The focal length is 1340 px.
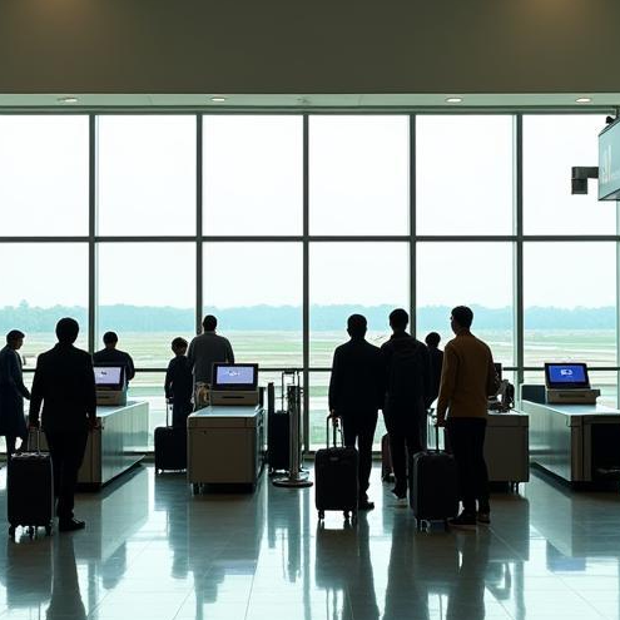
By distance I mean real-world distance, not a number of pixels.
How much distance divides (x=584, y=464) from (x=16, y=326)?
810 cm

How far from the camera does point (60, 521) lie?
35.0 feet

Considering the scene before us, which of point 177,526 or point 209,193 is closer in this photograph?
point 177,526

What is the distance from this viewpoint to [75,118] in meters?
17.8

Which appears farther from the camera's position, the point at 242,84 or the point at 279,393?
the point at 279,393

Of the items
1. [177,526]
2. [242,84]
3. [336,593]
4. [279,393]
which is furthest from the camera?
[279,393]

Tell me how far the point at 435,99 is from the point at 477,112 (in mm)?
1778

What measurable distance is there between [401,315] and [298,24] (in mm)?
4976

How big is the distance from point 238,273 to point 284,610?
34.9ft

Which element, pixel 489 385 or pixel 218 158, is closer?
pixel 489 385

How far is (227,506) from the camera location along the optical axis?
40.5ft

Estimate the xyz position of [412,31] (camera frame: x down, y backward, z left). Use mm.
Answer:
(-3194, -15441, -1177)

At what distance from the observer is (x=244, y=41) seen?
15.4 meters

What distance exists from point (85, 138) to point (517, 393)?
263 inches

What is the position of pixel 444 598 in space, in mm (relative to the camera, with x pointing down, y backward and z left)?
(1682, -7841, -781)

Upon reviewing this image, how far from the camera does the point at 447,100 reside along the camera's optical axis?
1601 centimetres

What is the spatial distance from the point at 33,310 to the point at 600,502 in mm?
8420

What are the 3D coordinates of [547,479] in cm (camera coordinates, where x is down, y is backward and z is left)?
(188, -1495, -264)

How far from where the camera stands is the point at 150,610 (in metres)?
7.46

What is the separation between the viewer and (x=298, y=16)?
50.6 ft

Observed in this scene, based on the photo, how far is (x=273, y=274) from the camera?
17.9m

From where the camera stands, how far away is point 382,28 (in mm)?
15463

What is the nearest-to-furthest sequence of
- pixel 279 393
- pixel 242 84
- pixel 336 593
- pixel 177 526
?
pixel 336 593
pixel 177 526
pixel 242 84
pixel 279 393
